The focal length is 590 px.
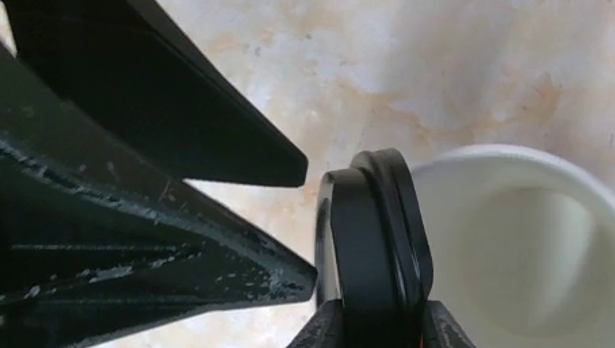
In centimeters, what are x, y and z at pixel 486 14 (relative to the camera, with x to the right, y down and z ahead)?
(7.5, -6.7, 24.3)

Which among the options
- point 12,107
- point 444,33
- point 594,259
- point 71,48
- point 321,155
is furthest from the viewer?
point 321,155

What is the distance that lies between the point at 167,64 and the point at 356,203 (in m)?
0.06

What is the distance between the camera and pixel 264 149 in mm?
183

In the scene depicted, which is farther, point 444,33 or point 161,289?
point 444,33

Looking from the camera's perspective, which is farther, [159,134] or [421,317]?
[159,134]

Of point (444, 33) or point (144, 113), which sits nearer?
point (144, 113)

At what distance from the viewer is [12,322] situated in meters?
0.14

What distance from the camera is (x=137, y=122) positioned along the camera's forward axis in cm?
17.4

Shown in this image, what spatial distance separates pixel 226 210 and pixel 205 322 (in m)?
0.19

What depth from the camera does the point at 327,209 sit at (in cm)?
17.2

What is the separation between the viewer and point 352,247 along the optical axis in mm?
143

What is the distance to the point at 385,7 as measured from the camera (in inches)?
10.48

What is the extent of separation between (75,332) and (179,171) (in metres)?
0.06

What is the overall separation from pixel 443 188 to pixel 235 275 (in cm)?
11.6

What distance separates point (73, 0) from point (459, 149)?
0.463 feet

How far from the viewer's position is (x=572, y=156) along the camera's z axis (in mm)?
226

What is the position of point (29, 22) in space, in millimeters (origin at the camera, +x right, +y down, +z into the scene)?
(-65, -35, 154)

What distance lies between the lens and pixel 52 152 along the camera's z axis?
109 millimetres

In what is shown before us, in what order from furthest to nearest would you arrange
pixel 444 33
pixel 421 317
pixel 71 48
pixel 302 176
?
pixel 444 33 → pixel 302 176 → pixel 71 48 → pixel 421 317

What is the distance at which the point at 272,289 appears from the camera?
157 millimetres

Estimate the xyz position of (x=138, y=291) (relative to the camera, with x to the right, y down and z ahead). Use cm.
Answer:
(-4.1, 3.0, 15.1)

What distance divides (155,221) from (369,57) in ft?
0.53
